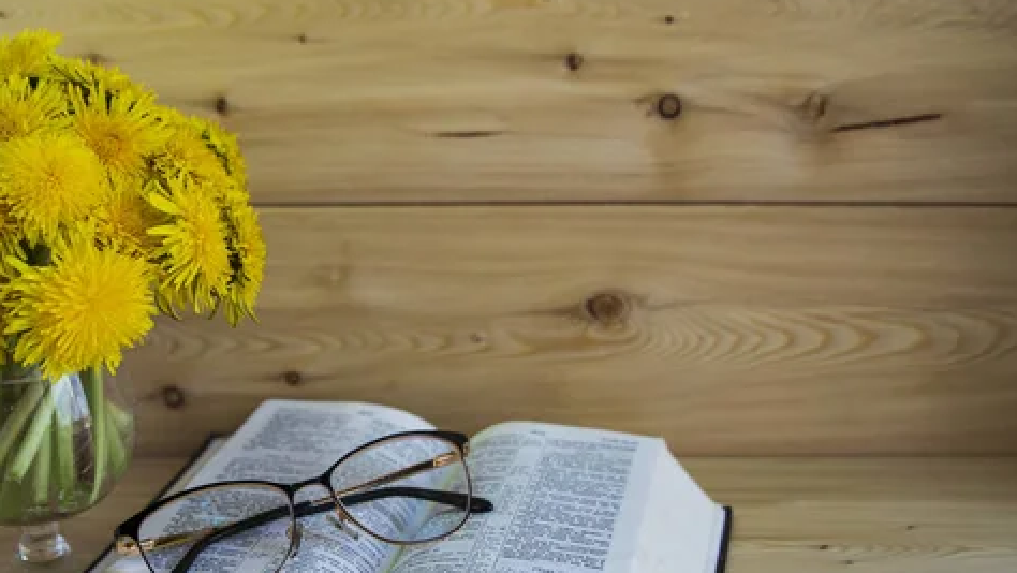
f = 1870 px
<question>Longest visible extent of the eyeglasses, in millimeters?</question>
<answer>~155 millimeters</answer>
